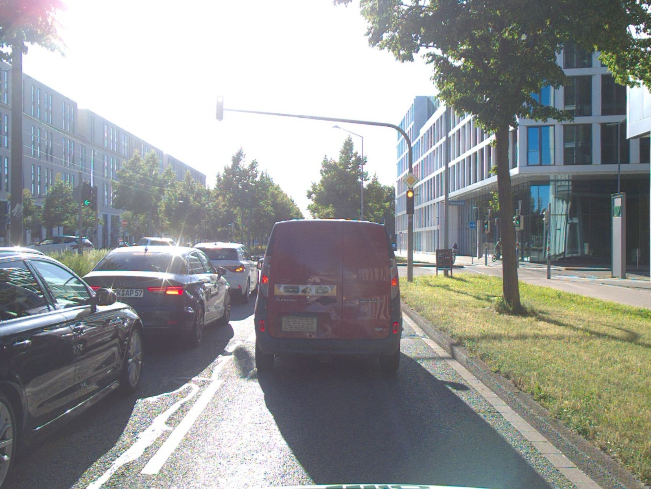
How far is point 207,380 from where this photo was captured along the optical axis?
7181mm

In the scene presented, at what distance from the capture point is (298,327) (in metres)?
7.53

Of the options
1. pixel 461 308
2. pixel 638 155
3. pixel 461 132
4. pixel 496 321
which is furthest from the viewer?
pixel 461 132

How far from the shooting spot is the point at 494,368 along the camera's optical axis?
7640mm

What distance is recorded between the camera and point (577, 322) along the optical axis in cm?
1202

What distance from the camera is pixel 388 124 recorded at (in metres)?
23.5

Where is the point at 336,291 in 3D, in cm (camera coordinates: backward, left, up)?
(-742, -12, -50)

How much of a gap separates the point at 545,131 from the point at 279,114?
1241 inches

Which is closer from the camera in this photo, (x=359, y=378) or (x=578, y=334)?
(x=359, y=378)

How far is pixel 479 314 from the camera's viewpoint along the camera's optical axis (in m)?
12.6

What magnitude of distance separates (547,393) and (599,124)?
153 feet

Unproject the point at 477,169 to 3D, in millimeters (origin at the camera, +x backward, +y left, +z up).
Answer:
(-62281, -14494, 6786)

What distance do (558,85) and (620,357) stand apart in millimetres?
6893

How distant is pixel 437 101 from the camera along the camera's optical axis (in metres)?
15.5

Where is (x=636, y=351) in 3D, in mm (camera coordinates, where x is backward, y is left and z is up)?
(-8669, -4148, -1356)

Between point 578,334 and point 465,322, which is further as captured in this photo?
point 465,322

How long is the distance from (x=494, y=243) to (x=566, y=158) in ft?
31.1

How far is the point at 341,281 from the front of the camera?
7444 mm

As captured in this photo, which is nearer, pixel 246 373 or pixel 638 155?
pixel 246 373

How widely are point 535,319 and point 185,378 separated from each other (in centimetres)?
726

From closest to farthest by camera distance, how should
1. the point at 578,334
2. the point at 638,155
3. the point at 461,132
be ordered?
the point at 578,334 < the point at 638,155 < the point at 461,132

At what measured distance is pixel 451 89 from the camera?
14.9 meters

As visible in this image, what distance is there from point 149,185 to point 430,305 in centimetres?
6211
